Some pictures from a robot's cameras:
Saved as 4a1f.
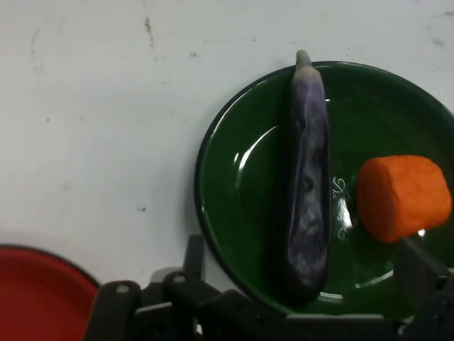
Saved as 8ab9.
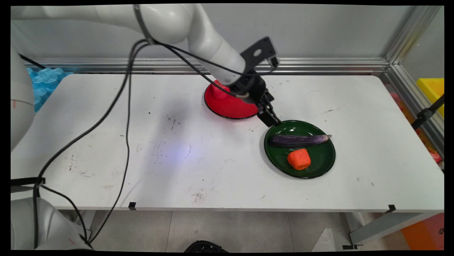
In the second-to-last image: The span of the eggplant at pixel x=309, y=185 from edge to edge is 2.8 cm.
